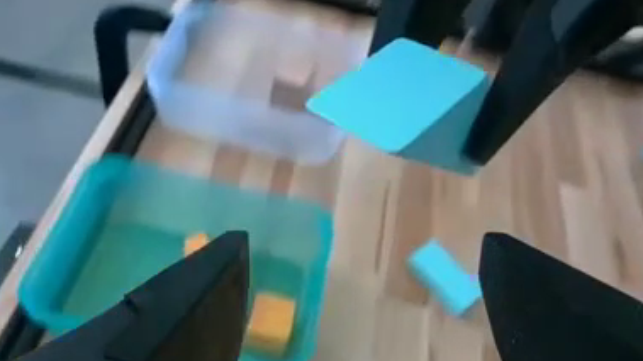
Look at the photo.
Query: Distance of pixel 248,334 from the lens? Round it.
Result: The range from the camera to pixel 248,334 is 38 cm.
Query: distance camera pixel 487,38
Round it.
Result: Relative to the camera, pixel 487,38 sits at a depth of 68 cm.
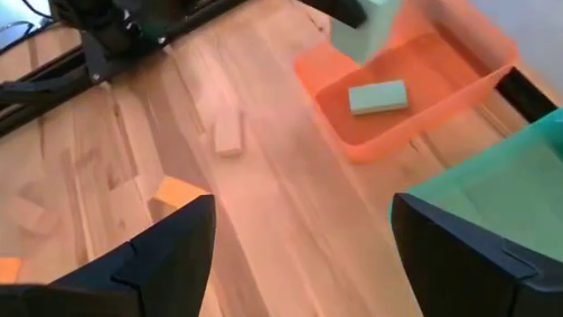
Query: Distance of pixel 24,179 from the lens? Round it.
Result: The range from the camera to pixel 24,179 is 50 cm.
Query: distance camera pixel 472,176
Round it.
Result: Relative to the camera, pixel 472,176 sits at a depth of 36 cm.
